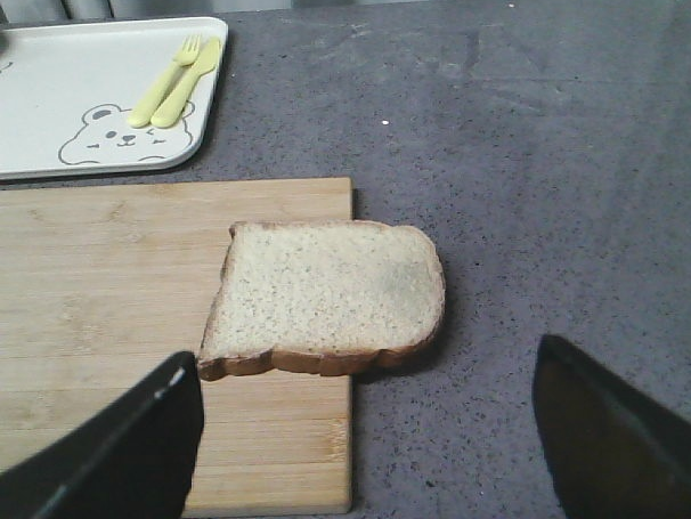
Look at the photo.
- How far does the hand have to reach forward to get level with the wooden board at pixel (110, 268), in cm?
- 24.5 centimeters or so.
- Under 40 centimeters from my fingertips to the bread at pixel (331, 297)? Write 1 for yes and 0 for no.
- 1
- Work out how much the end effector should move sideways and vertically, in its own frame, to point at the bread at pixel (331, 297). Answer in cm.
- Move the gripper 2.2 centimeters left and 8.1 centimeters down.
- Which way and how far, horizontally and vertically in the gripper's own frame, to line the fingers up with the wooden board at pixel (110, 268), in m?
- It's 0.172 meters left and 0.084 meters down.
